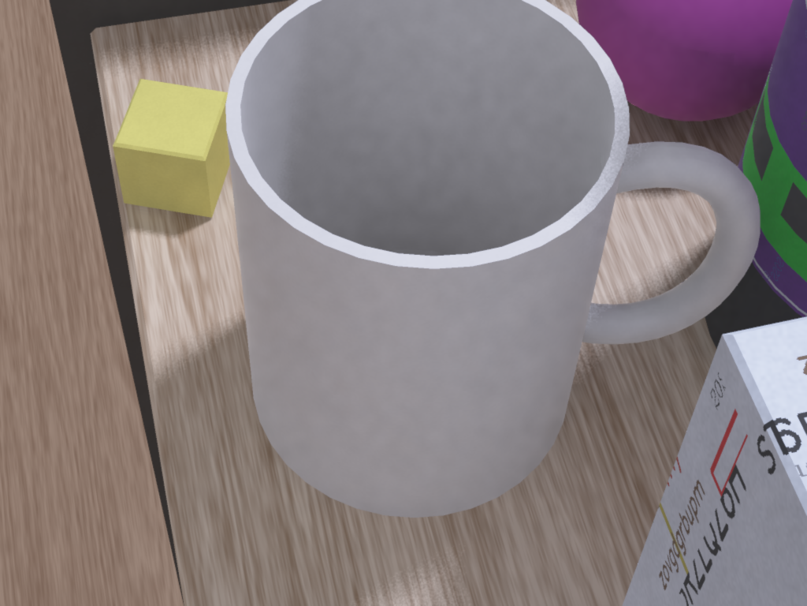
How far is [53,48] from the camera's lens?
56.24 inches

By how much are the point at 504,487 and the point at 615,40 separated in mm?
128

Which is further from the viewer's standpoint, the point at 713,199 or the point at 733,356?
the point at 713,199

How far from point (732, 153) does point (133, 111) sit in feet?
0.568

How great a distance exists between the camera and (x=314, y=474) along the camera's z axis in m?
0.356

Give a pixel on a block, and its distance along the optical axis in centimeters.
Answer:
(173, 147), 39.1 centimeters

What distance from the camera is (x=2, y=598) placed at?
109.5cm

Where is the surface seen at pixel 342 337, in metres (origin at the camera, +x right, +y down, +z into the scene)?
(-0.013, 0.007, 0.300)

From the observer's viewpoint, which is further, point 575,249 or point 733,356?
point 575,249

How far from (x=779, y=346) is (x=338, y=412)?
174 mm

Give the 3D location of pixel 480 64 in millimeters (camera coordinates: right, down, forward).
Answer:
(18, -55, 339)

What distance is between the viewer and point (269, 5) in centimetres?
46.0

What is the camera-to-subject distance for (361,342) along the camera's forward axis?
299 millimetres

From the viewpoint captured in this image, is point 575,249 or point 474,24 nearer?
point 575,249

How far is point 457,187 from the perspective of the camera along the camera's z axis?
0.376 metres

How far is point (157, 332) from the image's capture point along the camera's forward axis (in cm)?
38.7

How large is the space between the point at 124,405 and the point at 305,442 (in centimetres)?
87.6

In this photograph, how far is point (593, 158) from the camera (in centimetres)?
32.2
